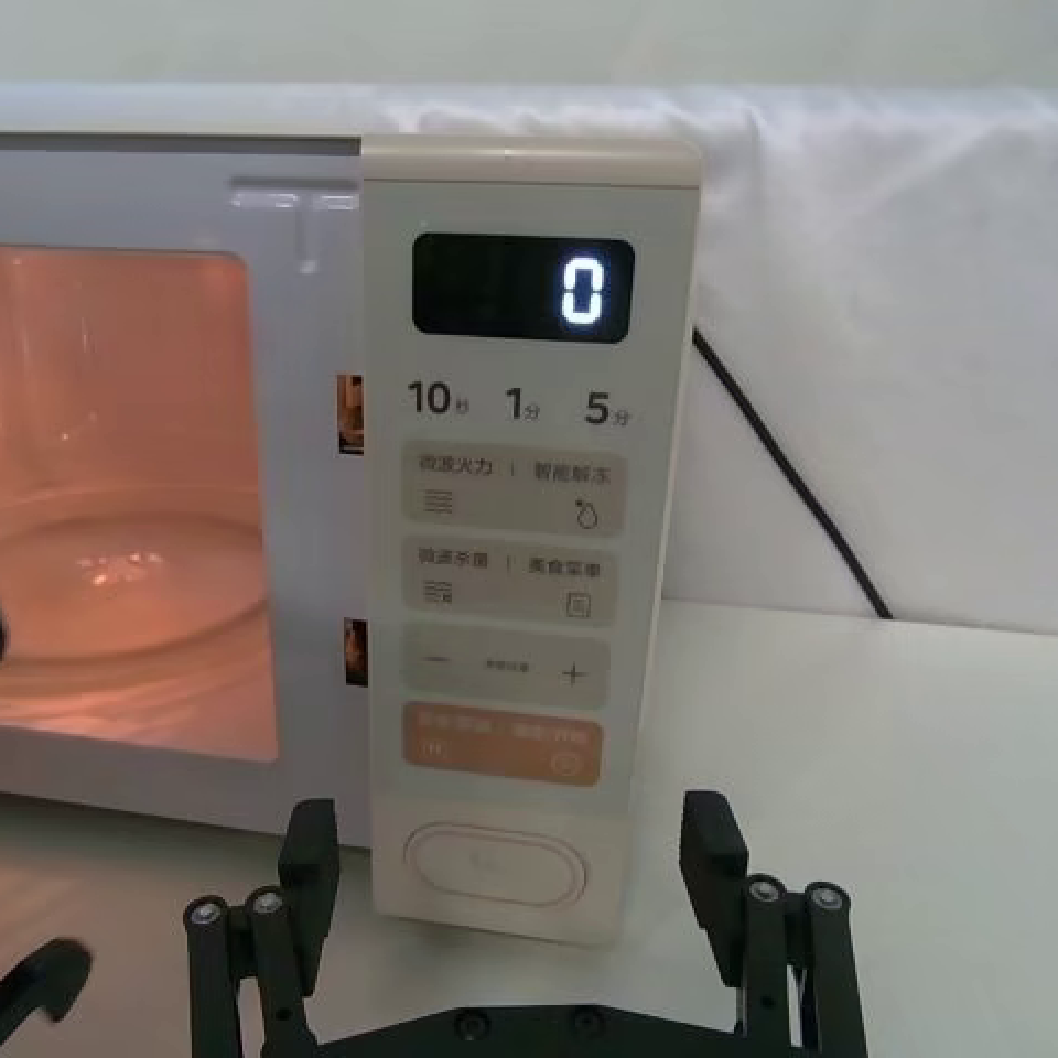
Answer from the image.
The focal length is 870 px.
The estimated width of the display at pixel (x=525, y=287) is 23 millimetres.
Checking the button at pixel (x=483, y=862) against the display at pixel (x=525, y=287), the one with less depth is the display.
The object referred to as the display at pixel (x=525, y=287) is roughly 51 millimetres long.
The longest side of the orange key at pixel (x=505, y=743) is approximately 57 millimetres.
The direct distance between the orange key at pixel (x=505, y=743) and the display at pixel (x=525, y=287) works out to 127 millimetres.
